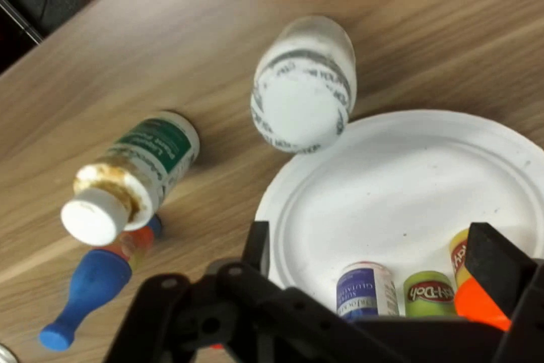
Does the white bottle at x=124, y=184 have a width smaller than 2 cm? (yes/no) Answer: No
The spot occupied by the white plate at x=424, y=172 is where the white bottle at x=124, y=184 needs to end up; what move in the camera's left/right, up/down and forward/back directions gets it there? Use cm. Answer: 17.0 cm to the right, then 0.8 cm up, then 6.3 cm forward
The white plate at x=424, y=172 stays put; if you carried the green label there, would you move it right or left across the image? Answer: Right
